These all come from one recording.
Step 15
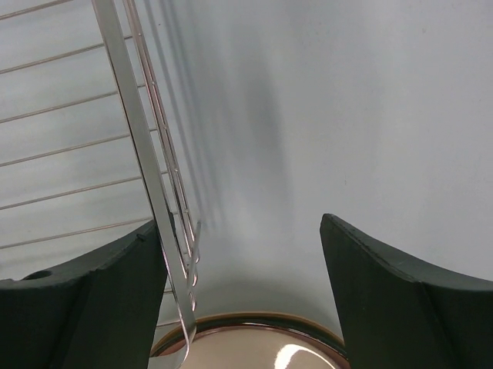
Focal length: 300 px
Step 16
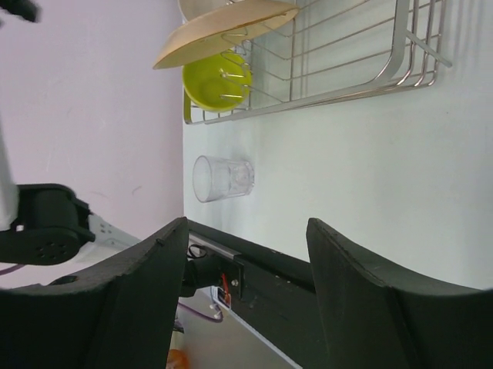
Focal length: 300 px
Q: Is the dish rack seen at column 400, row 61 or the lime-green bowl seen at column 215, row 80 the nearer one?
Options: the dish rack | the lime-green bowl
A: the dish rack
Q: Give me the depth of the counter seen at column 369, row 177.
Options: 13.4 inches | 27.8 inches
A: 13.4 inches
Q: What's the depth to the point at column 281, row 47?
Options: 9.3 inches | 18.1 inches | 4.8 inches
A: 18.1 inches
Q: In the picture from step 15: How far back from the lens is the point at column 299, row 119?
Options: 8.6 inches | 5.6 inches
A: 8.6 inches
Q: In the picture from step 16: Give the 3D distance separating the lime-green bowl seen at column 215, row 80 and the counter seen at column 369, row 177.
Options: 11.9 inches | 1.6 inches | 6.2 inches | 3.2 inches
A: 11.9 inches
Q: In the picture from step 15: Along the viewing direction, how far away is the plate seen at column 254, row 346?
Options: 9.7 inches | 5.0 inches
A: 9.7 inches
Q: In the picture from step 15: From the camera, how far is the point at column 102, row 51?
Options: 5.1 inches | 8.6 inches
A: 8.6 inches
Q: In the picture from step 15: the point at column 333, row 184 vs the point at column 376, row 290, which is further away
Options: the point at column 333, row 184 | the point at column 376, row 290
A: the point at column 333, row 184
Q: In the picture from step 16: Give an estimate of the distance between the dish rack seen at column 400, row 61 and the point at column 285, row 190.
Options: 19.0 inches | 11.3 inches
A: 11.3 inches
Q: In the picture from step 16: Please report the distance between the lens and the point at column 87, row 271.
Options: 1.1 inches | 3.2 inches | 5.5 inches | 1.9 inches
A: 3.2 inches
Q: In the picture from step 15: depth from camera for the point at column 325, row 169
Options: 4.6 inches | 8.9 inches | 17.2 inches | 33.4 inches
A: 8.9 inches
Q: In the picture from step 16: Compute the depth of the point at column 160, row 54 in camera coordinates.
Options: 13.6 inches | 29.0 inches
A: 13.6 inches
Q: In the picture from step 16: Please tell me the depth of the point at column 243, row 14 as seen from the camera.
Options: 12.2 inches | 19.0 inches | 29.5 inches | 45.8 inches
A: 12.2 inches
